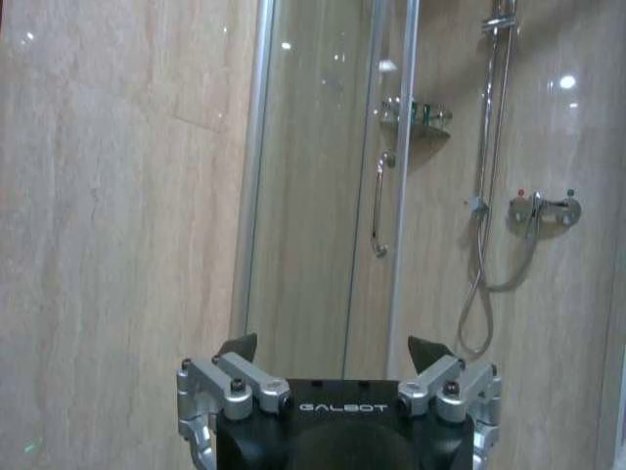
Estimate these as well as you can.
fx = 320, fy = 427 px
Operator: More than 110 cm between the camera and point x=375, y=198?
[A] No
[B] Yes
Robot: [A] No
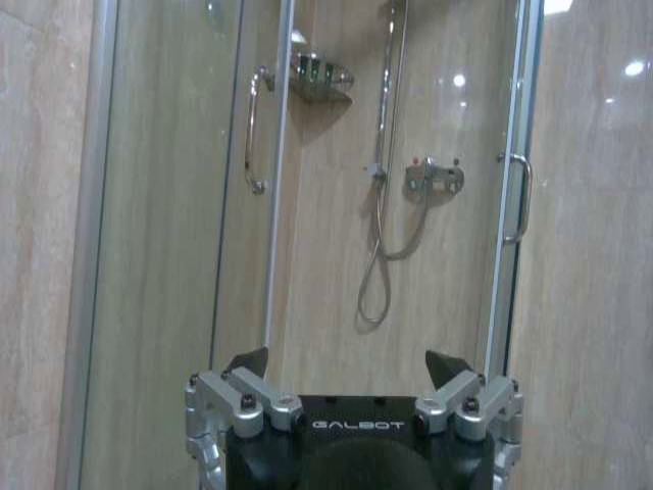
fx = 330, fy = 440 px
Operator: More than 50 cm between the camera and point x=582, y=46?
[A] Yes
[B] No
Robot: [A] Yes
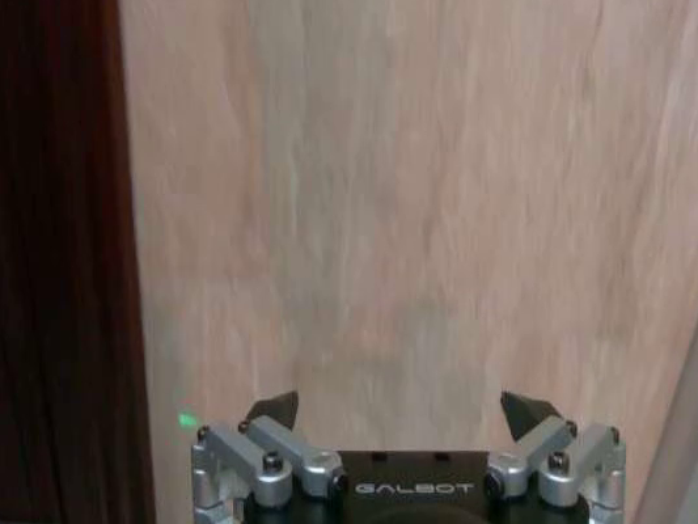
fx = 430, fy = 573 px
Operator: More than 8 cm between the camera and point x=283, y=455?
[A] No
[B] Yes
Robot: [B] Yes
